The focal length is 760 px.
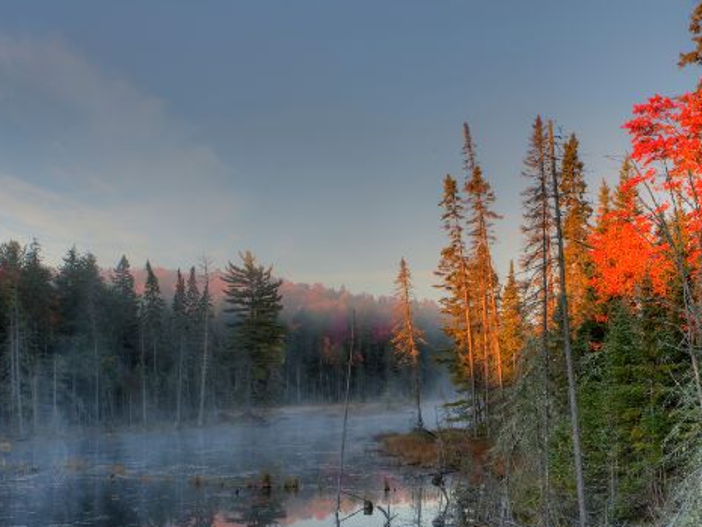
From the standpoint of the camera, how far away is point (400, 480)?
158 feet

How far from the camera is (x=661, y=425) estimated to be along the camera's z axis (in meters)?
29.2

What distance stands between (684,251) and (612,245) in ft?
64.3

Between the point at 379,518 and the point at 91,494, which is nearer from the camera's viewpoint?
the point at 379,518

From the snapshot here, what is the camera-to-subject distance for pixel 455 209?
55.0m

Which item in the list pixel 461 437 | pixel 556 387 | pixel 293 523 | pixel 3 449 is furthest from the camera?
pixel 3 449

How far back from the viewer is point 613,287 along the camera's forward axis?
131ft

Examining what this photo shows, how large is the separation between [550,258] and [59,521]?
1052 inches

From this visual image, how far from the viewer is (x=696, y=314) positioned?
2497 cm

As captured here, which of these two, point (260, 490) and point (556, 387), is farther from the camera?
point (260, 490)

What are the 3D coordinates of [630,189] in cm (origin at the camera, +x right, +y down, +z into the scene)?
(929, -245, 2458)

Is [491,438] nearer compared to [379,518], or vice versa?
[379,518]

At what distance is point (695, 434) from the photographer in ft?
87.2

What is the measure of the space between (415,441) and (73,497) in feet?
89.3

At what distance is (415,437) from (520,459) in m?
33.4

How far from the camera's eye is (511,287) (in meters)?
61.9

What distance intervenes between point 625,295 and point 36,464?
48141 millimetres

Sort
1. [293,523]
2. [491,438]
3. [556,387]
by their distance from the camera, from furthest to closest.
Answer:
[491,438] → [293,523] → [556,387]

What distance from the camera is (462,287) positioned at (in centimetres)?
5717

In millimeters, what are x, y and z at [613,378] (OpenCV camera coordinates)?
(11120, 4852, 30970)

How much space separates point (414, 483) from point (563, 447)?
16280 millimetres

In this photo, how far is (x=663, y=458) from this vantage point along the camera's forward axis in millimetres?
26722

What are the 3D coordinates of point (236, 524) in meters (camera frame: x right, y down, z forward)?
(-5.38, 12.43, 35.95)
